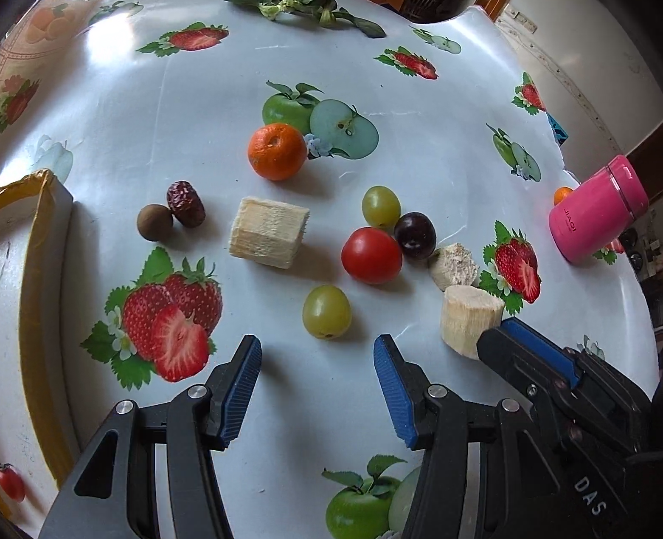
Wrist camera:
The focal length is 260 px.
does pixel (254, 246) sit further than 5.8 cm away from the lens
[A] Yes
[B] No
A
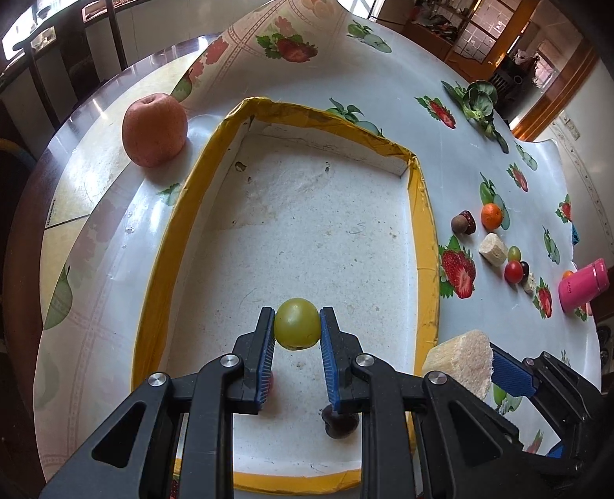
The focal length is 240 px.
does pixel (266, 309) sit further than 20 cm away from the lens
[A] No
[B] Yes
A
